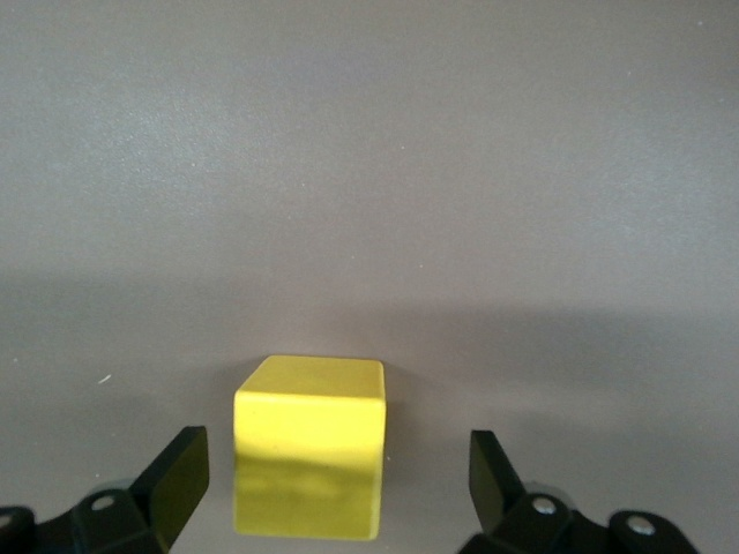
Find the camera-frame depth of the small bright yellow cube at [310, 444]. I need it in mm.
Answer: It's about 147 millimetres away.
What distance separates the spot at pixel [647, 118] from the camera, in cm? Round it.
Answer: Somewhere near 18 centimetres.
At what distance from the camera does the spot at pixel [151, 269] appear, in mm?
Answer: Close to 187 millimetres.
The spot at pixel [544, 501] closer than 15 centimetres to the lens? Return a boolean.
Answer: true
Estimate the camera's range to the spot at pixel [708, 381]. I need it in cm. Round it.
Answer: 19 centimetres.
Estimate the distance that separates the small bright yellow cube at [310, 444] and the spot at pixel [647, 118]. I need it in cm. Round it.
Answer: 18 centimetres
